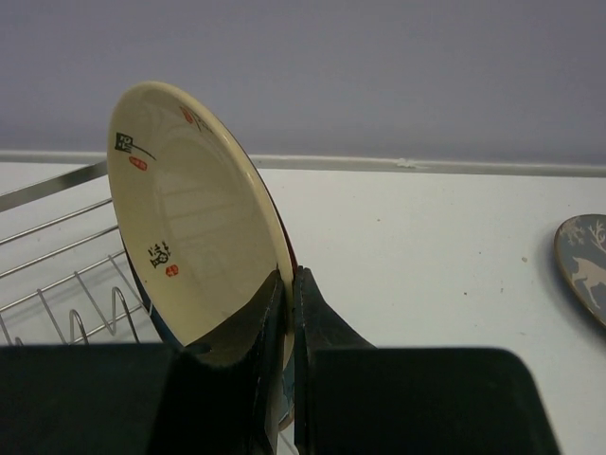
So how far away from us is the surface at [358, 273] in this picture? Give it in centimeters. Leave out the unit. 39.5
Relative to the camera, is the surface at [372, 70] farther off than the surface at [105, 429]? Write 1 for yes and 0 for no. 1
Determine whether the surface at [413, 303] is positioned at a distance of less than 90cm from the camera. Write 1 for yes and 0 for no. 1
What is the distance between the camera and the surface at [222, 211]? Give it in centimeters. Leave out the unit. 18.8
